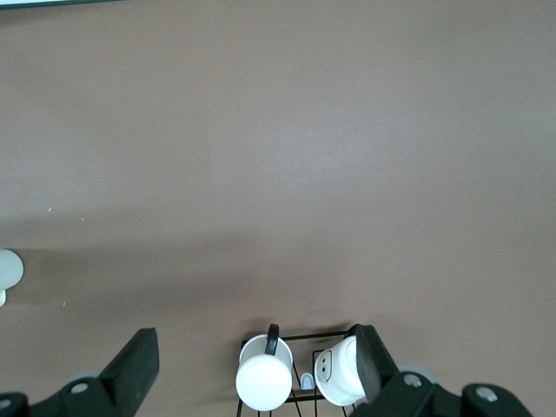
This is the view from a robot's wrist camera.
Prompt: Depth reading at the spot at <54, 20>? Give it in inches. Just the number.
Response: 23.7

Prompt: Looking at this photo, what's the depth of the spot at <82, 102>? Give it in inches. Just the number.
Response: 24.3

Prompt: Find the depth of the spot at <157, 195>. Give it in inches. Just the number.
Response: 25.0

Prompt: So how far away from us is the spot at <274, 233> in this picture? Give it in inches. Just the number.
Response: 25.4

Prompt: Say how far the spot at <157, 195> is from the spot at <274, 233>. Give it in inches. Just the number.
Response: 9.1

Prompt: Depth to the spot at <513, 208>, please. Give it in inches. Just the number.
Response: 25.5

